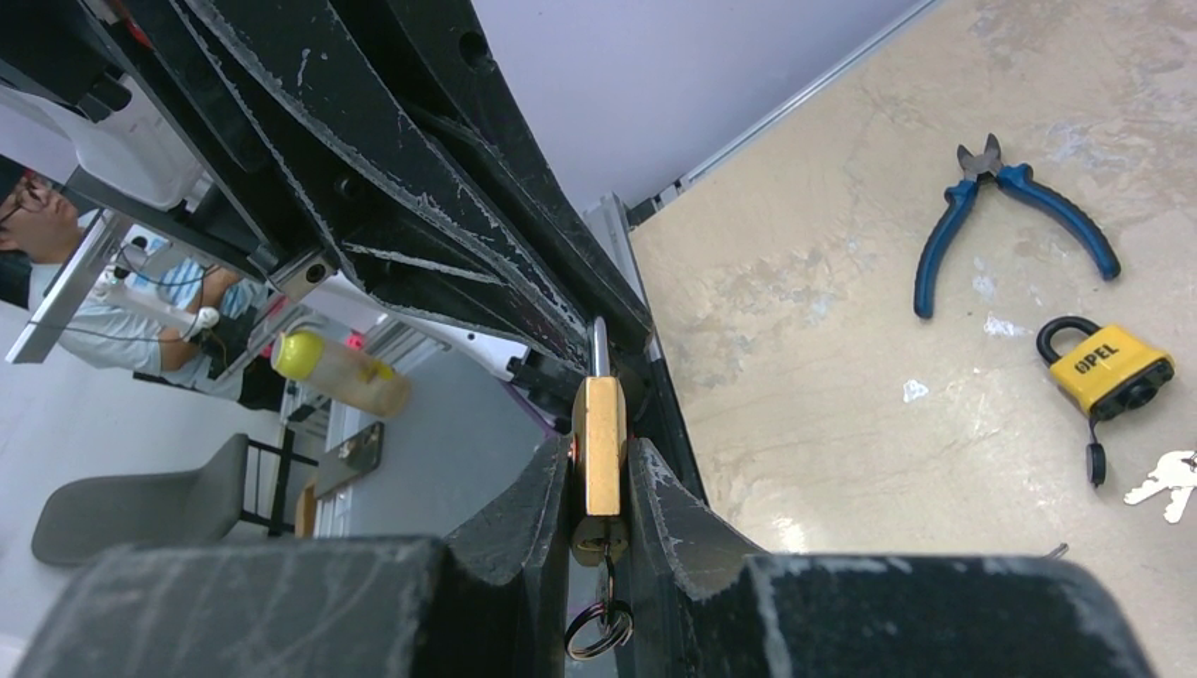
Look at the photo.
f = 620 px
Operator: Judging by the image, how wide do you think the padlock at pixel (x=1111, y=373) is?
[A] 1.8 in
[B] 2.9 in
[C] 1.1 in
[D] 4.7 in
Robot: [A] 1.8 in
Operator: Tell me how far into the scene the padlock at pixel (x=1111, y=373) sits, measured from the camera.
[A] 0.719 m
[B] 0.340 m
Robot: [B] 0.340 m
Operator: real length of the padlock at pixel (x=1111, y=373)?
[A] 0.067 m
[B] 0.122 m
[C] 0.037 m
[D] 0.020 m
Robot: [A] 0.067 m
